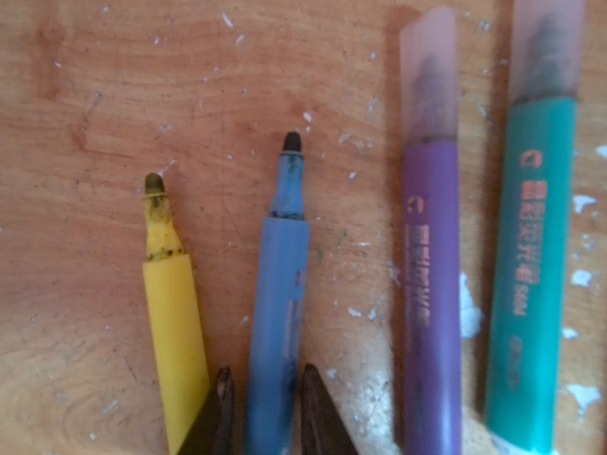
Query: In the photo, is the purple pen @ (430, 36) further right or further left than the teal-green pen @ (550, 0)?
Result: left
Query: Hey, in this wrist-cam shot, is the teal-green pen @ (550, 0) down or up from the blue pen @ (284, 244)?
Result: up
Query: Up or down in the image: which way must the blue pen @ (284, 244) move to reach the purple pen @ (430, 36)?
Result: up
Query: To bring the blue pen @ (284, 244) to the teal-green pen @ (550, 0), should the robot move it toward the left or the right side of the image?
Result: right
